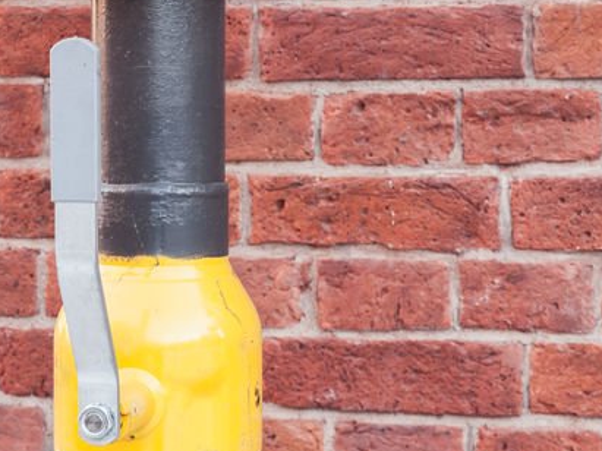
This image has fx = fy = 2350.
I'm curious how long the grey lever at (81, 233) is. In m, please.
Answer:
0.30 m
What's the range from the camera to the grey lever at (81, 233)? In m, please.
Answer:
1.76 m
